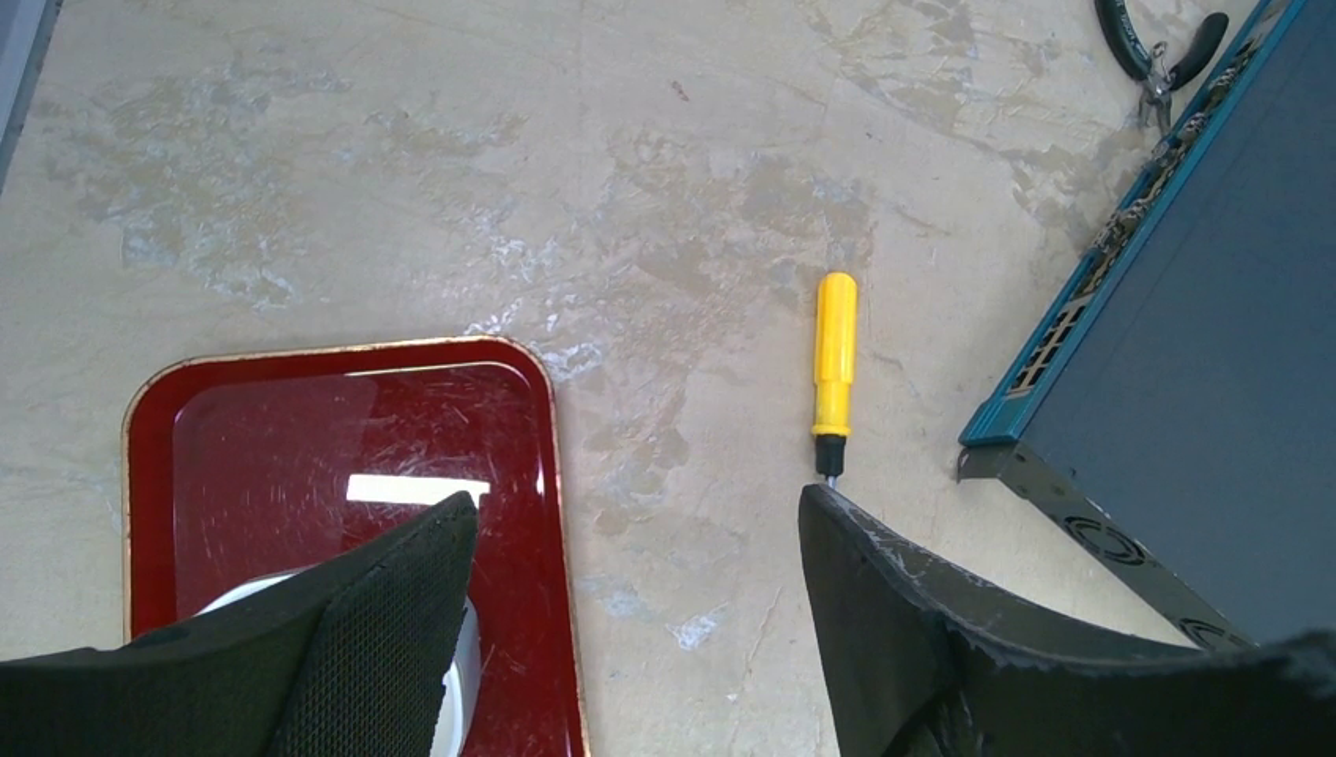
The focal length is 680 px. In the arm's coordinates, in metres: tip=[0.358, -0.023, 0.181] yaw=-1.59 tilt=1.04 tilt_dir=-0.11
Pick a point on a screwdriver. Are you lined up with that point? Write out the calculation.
Screwdriver: at (837, 292)
Where the gripper would land, going straight down: (597, 510)
Gap right in the image ≈ 0.112 m
Gap up in the image ≈ 0.105 m
Image right, in the arm's axes = (cos(yaw), sin(yaw)) = (cos(-1.59), sin(-1.59)) = (-0.019, -1.000)
Image up, in the arm's axes = (-sin(yaw), cos(yaw)) = (1.000, -0.019)
Move = gap right * image right + gap up * image up = 0.112 * (-0.019, -1.000) + 0.105 * (1.000, -0.019) = (0.103, -0.114) m
New position = tip + move = (0.358, -0.023) + (0.103, -0.114) = (0.461, -0.137) m
Distance to move = sqrt(0.103^2 + (-0.114)^2) = 0.154 m
Lined up (within 0.02 m)? 0.154 >= 0.02, so no
